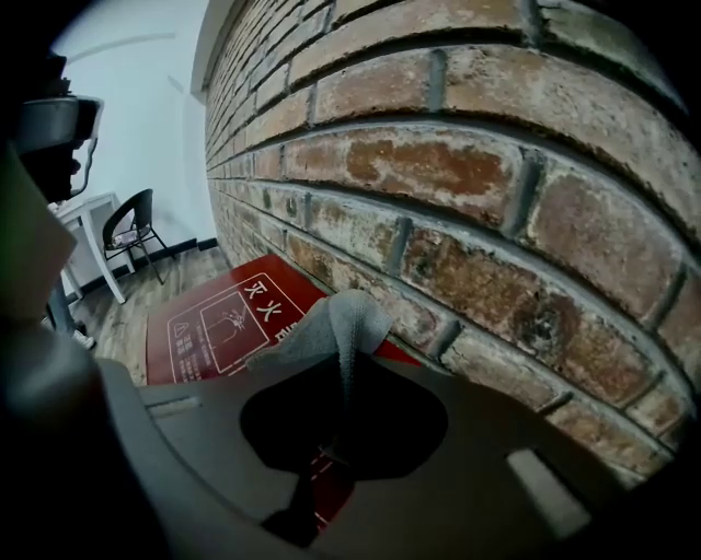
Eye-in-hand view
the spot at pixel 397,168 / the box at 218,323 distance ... 19.7 cm.
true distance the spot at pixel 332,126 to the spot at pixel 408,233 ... 11.6 cm.
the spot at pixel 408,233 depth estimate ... 11.0 cm.
